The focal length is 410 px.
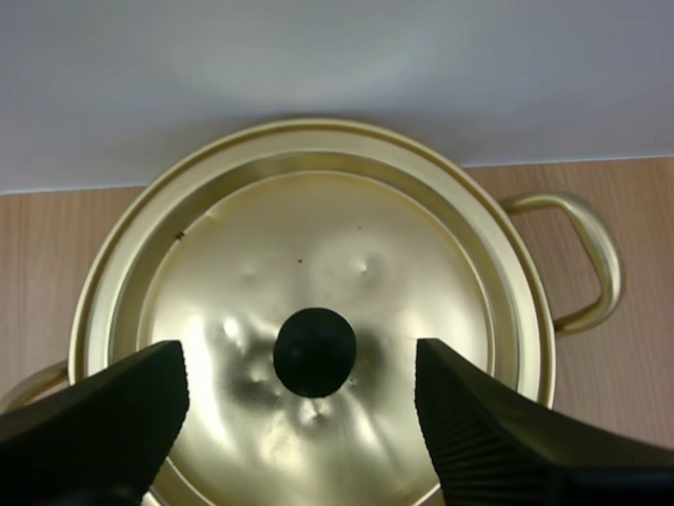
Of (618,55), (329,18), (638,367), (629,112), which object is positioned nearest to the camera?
(329,18)

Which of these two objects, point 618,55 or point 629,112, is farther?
point 629,112

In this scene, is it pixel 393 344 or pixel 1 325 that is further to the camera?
pixel 1 325

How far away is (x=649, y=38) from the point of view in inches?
4.86

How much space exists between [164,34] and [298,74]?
0.04m

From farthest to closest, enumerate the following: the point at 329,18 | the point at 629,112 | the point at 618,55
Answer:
the point at 629,112, the point at 618,55, the point at 329,18

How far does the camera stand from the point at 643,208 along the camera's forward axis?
230 millimetres

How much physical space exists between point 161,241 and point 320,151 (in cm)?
7.0

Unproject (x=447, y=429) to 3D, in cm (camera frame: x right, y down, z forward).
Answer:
(2.3, 4.0, 9.1)

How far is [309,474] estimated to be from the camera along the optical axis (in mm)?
143

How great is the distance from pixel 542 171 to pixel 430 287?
126mm

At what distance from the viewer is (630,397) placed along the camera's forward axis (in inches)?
8.56

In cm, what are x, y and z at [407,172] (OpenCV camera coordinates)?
(2.4, -3.0, 15.5)

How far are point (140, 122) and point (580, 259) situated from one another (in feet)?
0.75

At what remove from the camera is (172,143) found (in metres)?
0.18

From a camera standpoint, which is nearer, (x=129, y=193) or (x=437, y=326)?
(x=437, y=326)

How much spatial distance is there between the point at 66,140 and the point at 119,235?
0.168 feet

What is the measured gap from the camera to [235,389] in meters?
0.15

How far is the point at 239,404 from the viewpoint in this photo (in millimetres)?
148

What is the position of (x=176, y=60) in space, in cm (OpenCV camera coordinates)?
(-4.9, -5.6, 11.8)

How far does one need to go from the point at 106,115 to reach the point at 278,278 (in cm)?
8.6

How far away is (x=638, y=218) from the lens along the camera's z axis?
229 mm

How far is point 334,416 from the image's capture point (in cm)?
14.5
